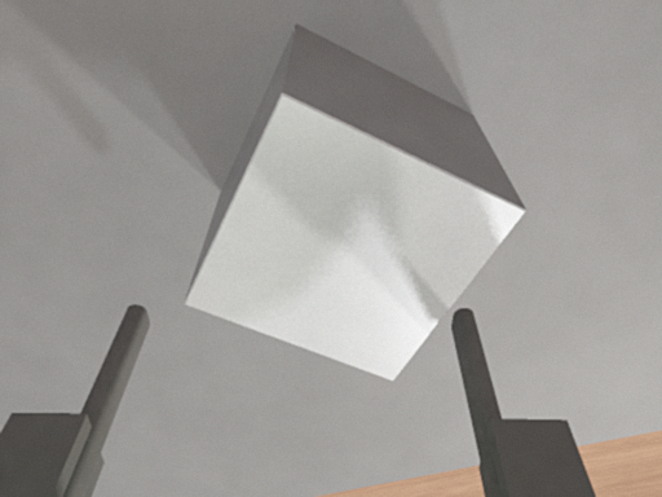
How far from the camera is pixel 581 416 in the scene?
23.7cm

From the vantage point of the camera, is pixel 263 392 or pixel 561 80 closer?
pixel 561 80

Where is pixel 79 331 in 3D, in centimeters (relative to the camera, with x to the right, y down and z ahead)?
(-9.0, 3.0, 21.2)

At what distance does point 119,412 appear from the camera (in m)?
0.23

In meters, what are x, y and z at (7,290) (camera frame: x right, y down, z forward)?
(-0.110, 0.014, 0.202)

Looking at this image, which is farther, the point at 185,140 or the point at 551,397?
the point at 551,397

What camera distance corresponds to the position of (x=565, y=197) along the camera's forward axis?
183 millimetres

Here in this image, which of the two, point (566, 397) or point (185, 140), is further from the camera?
point (566, 397)

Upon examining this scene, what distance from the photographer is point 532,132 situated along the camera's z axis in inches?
6.73

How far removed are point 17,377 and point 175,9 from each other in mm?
153

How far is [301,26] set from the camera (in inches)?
6.07

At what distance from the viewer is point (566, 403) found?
23.3 centimetres

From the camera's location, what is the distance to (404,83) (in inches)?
6.21

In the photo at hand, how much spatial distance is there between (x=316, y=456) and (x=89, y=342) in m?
0.10

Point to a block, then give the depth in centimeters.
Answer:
(352, 211), 12.2 centimeters

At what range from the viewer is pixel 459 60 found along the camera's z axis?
0.523 ft

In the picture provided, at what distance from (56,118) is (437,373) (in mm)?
155

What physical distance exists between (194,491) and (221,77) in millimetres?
187
